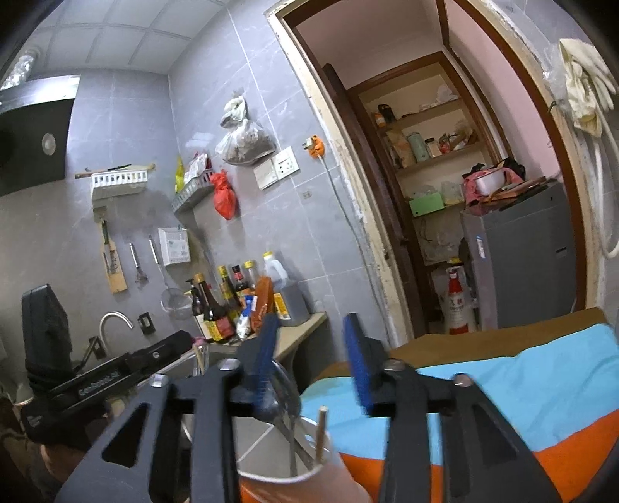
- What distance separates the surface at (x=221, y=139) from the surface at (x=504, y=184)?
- 135.2 centimetres
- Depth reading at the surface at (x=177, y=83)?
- 94.5 centimetres
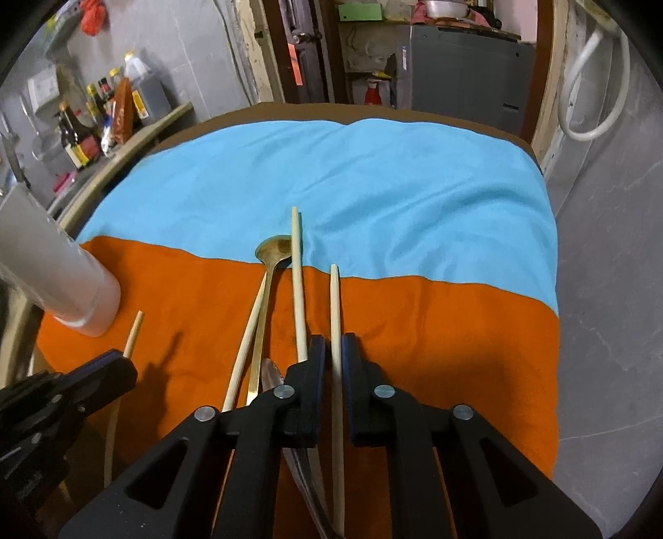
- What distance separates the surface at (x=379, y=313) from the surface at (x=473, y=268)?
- 6.2 centimetres
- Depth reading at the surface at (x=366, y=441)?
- 6.6 centimetres
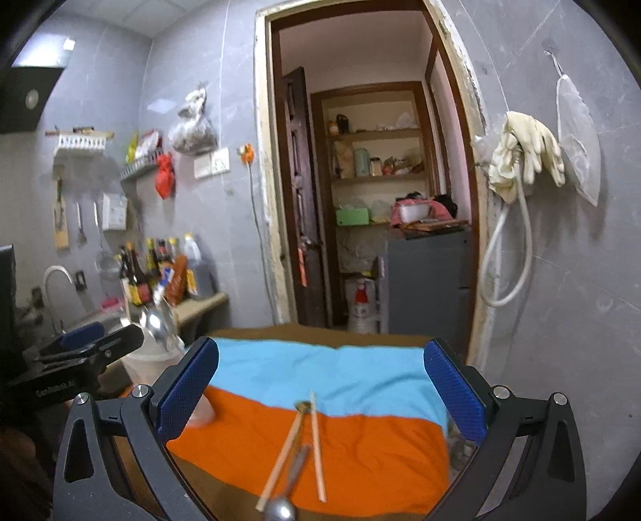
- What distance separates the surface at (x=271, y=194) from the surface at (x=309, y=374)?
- 60.8 centimetres
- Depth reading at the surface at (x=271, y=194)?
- 79.4 centimetres
